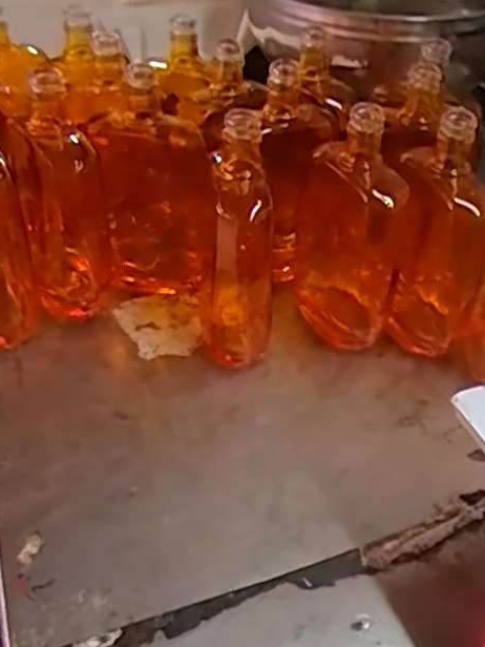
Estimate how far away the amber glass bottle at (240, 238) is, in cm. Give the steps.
Edge pixels: (245, 109), (232, 368)
Physical size ≈ 19.5 cm
Size in pixels = √((245 - 232)² + (368 - 109)²) = 259 px
Focal length ≈ 680 px
Depth = focal length × physical size / size in pixels = 680 × 19.5 / 259 = 51.2 cm
